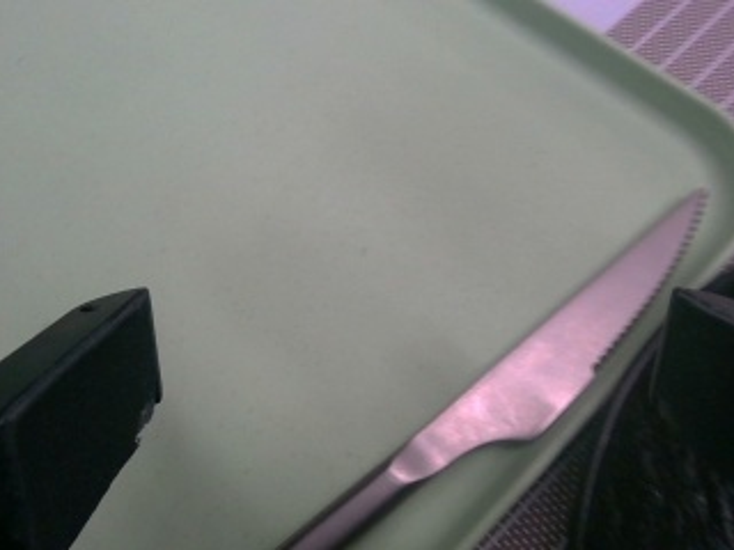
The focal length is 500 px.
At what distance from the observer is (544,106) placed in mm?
180

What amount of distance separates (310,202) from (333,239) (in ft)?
0.053

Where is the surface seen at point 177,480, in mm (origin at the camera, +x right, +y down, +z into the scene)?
(-54, 59, 141)

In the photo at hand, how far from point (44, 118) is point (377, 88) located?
0.129 m

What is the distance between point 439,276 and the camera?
16.0cm

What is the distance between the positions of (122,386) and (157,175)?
0.389 ft

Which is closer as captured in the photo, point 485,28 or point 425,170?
point 425,170

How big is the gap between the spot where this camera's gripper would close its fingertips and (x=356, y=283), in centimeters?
4.9

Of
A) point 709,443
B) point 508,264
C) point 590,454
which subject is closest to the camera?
point 709,443

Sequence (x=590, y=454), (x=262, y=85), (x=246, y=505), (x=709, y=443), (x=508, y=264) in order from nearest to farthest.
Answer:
(x=709, y=443)
(x=590, y=454)
(x=246, y=505)
(x=508, y=264)
(x=262, y=85)

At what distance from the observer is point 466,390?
14.7 cm

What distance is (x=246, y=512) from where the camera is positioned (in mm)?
137

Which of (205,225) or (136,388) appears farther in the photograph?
(205,225)

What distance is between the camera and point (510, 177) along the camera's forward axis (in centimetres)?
17.1

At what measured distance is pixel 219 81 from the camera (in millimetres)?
192

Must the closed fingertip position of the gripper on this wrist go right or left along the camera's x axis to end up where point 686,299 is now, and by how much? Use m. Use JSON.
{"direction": "right", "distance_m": 0.047}

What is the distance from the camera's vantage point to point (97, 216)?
0.565ft

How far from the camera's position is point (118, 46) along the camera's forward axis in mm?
200

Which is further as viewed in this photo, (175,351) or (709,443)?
(175,351)

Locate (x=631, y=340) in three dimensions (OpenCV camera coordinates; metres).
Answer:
(0.076, 0.019, 0.143)

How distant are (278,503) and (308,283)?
0.215 feet

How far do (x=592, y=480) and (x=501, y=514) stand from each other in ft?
0.085

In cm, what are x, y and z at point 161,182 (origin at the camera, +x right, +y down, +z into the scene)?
(-7.3, -3.3, 17.6)

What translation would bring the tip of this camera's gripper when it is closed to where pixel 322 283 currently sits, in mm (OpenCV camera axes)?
(-21, -4, 48)

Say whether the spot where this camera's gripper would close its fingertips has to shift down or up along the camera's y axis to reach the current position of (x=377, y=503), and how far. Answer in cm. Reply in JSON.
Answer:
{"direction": "down", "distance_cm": 5.6}

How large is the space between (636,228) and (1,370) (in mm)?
169

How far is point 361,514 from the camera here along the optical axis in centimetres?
13.5
